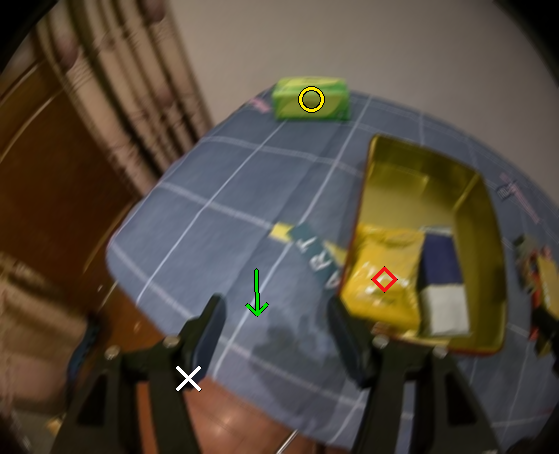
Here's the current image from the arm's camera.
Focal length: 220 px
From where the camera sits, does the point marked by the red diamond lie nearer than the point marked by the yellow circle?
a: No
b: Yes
b
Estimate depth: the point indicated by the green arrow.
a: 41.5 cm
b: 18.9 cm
b
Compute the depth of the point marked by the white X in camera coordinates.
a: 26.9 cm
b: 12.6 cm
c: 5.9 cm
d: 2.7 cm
c
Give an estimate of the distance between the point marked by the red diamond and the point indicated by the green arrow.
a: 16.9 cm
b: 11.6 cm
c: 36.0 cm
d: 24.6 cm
b
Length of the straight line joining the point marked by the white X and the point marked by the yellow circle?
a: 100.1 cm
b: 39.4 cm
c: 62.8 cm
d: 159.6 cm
b
